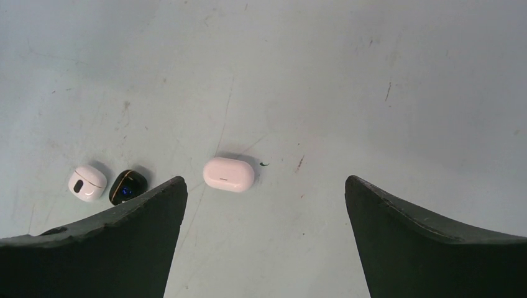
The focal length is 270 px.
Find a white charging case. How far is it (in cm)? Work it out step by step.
Location: (227, 173)
Opposite edges: (203, 170), (253, 178)
Span in pixels = sqrt((253 - 203)^2 + (178 - 170)^2) = 51 px
Real span ≈ 6.6 cm
Depth = focal length * real span / span in pixels = 270 * 6.6 / 51 = 34.9 cm
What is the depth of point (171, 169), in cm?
37.2
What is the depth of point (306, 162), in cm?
33.3
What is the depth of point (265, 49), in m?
0.378
